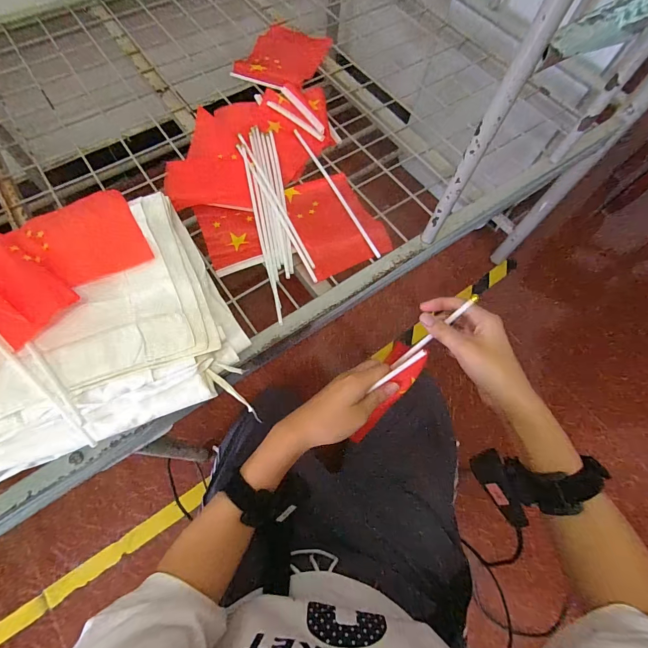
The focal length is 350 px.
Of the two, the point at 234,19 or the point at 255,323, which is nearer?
the point at 255,323

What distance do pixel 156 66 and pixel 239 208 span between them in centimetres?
40.2

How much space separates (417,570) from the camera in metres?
0.42

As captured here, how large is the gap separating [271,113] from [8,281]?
0.47m

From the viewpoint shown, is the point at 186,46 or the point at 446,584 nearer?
the point at 446,584

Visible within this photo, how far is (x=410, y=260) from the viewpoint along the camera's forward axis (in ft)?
1.68

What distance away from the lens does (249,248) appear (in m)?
0.49

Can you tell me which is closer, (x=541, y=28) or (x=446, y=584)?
(x=541, y=28)

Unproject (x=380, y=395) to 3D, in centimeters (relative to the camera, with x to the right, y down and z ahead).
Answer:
(5.8, 7.5, 36.6)

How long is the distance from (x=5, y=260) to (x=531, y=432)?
21.85 inches

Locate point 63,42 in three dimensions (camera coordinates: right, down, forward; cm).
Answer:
(-51.5, -55.4, 67.6)

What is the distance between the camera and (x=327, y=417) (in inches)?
13.45

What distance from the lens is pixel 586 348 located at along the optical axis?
2.863 ft

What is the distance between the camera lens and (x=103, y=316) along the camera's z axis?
372 millimetres

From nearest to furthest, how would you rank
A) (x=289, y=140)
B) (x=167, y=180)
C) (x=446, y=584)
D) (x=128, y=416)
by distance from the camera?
(x=128, y=416), (x=446, y=584), (x=167, y=180), (x=289, y=140)

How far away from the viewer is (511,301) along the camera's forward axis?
1.04 meters

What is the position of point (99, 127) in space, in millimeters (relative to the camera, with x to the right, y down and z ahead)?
(-388, -338, 592)

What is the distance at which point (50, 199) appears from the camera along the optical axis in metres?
0.53

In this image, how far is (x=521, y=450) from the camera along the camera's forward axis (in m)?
0.33

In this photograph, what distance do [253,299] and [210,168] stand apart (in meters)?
0.23

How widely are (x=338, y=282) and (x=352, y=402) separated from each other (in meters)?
0.20

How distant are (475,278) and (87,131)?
3.330 ft

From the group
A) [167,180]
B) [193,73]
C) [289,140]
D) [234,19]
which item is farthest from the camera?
[234,19]
